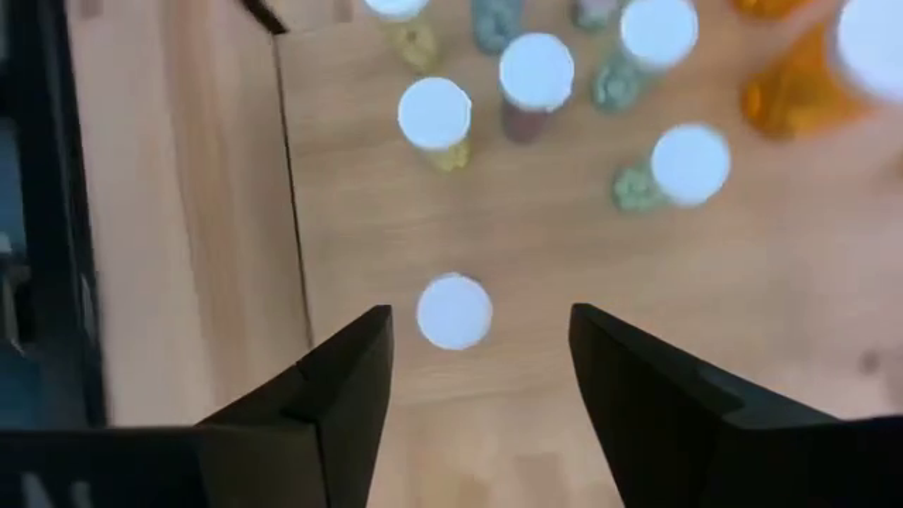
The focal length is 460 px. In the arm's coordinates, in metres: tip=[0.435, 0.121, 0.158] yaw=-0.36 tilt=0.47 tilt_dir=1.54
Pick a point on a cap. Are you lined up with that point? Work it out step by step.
Cap: at (456, 304)
Going straight down, the gripper lands at: (507, 308)
Gap right in the picture ≈ -0.015 m
Gap up in the picture ≈ 0.004 m
Picture right, in the arm's axes = (cos(yaw), sin(yaw)) = (cos(-0.36), sin(-0.36)) = (0.936, -0.352)
Picture up, in the arm's axes = (-sin(yaw), cos(yaw)) = (0.352, 0.936)
Move = gap right × picture right + gap up × picture up = -0.015 × (0.936, -0.352) + 0.004 × (0.352, 0.936) = (-0.013, 0.009) m
Goal = tip + move = (0.435, 0.121) + (-0.013, 0.009) = (0.422, 0.130) m
Distance to move = √((-0.013)² + 0.009²) = 0.016 m
Lined up (within 0.02 m)? 0.016 < 0.02, so yes
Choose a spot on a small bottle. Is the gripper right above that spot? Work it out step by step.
Small bottle: at (538, 61)
Going straight down, the gripper lands at: (507, 308)
Gap right in the picture ≈ 0.013 m
Gap up in the picture ≈ 0.089 m
Picture right, in the arm's axes = (cos(yaw), sin(yaw)) = (cos(-0.36), sin(-0.36)) = (0.936, -0.352)
Picture up, in the arm's axes = (-sin(yaw), cos(yaw)) = (0.352, 0.936)
Move = gap right × picture right + gap up × picture up = 0.013 × (0.936, -0.352) + 0.089 × (0.352, 0.936) = (0.043, 0.079) m
Goal = tip + move = (0.435, 0.121) + (0.043, 0.079) = (0.478, 0.200) m
Distance to move = √(0.043² + 0.079²) = 0.090 m
Lined up (within 0.02 m)? 0.090 ≥ 0.02, so no
